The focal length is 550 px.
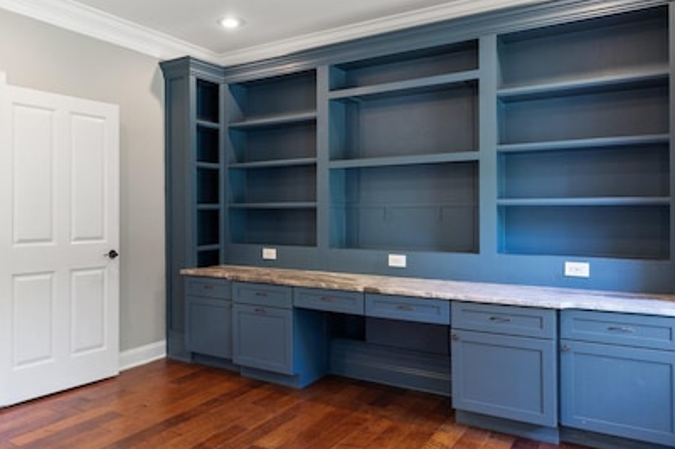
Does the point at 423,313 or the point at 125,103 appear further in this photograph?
the point at 125,103

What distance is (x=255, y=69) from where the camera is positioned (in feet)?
15.1

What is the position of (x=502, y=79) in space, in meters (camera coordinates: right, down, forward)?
(1.08, -0.97, 3.81)

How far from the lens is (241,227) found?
494 centimetres

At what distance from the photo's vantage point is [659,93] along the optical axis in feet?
11.4

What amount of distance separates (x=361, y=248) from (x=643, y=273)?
186 centimetres

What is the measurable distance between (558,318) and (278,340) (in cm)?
182

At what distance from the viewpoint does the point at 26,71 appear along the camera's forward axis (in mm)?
3519

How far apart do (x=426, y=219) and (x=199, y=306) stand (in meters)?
1.89

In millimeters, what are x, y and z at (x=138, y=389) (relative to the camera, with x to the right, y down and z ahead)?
(-1421, 1177, 3810)

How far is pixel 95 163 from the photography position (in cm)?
389

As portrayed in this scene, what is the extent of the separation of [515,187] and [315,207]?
1506 mm

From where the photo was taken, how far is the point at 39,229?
354 cm

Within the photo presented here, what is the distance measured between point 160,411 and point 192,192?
1851 mm

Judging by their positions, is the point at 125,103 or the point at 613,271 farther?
the point at 125,103

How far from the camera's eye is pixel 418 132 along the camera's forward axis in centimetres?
419

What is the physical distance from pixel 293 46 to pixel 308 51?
17.8 inches

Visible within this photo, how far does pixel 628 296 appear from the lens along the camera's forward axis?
3.23 m

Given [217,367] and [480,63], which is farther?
[217,367]

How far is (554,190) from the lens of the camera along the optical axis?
3737 mm

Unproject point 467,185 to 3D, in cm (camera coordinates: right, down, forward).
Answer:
(89, -28, 401)
